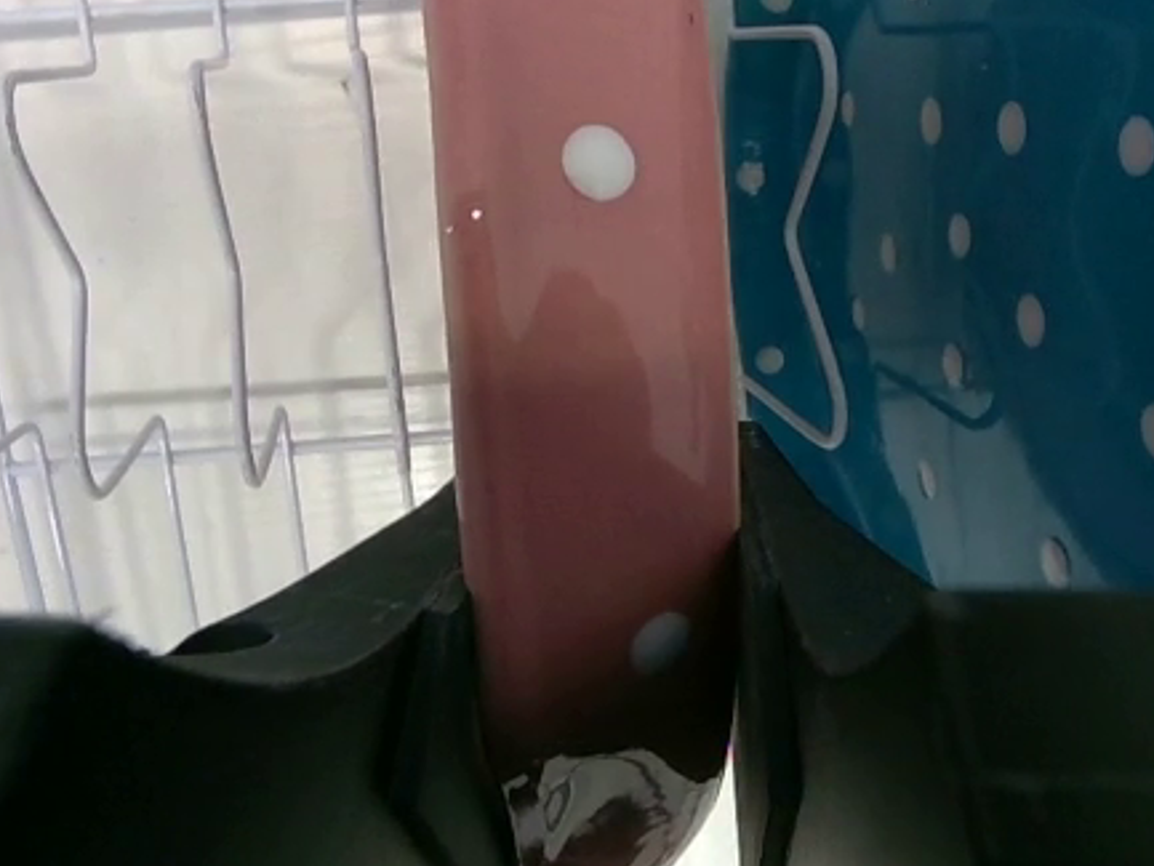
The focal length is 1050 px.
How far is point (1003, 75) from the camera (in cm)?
15.9
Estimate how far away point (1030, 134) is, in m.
0.154
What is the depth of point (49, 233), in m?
0.266
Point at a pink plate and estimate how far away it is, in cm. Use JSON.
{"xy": [579, 195], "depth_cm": 9.1}
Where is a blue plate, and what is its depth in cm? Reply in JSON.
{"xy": [1078, 155], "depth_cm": 14.1}
